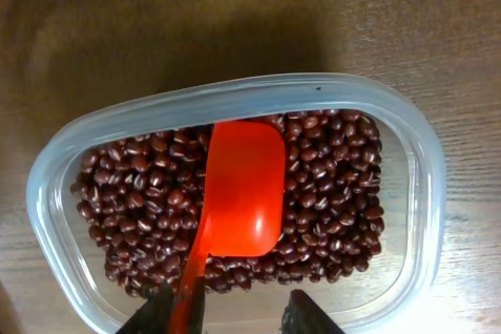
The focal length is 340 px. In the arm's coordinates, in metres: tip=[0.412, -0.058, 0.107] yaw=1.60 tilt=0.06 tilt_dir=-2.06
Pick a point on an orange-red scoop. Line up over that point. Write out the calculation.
Orange-red scoop: pixel (241, 218)
Spot straight below the gripper: (240, 224)
Gap right in the picture ≈ 0.000 m
Gap up in the picture ≈ 0.002 m
Picture right, in the arm's axes = (cos(yaw), sin(yaw)) = (cos(1.60), sin(1.60)) = (-0.029, 1.000)
Picture up, in the arm's axes = (-sin(yaw), cos(yaw)) = (-1.000, -0.029)
Move = gap right * picture right + gap up * picture up = 0.000 * (-0.029, 1.000) + 0.002 * (-1.000, -0.029) = (-0.002, 0.000) m
Goal = tip + move = (0.412, -0.058) + (-0.002, 0.000) = (0.410, -0.058) m
Distance to move = sqrt((-0.002)^2 + 0.000^2) = 0.002 m
Lined up before moving (within 0.02 m)? 0.002 < 0.02, so yes
